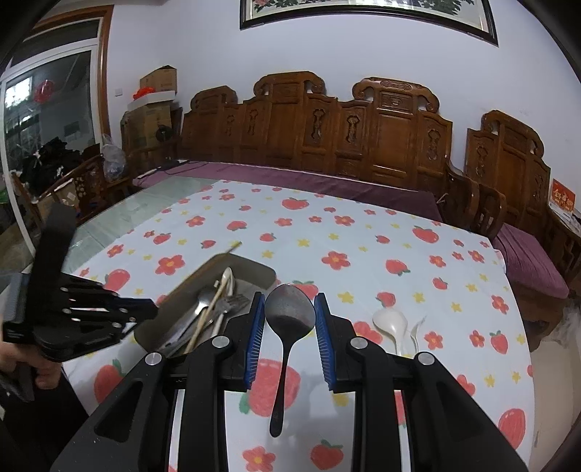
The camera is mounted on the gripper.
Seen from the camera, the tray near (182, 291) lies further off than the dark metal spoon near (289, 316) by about 19.5 centimetres.
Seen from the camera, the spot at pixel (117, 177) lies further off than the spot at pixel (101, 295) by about 124.0 centimetres.
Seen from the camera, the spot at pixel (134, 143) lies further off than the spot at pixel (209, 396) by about 145.5 centimetres.
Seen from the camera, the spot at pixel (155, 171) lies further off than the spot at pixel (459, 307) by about 115.7 centimetres.
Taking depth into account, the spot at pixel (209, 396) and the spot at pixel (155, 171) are 185.7 centimetres apart.
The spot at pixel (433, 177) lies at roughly 102.0 centimetres from the camera.
